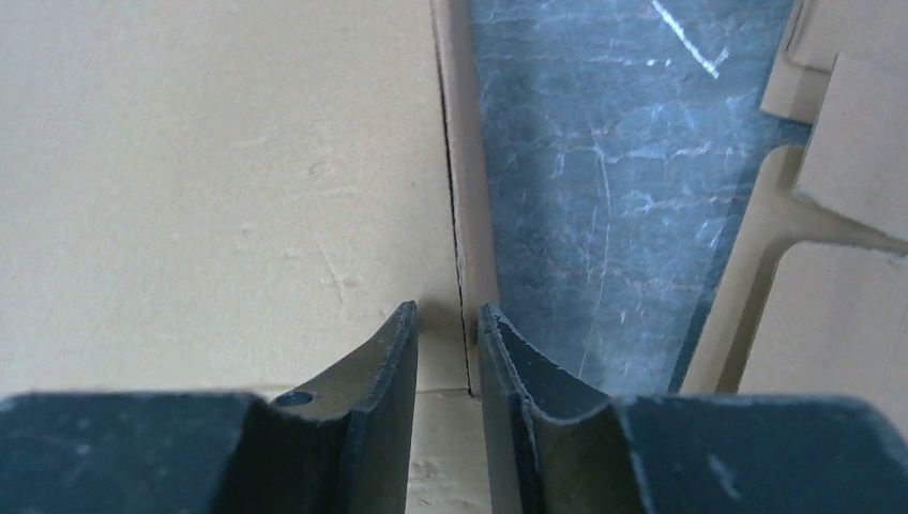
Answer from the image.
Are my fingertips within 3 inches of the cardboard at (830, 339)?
nope

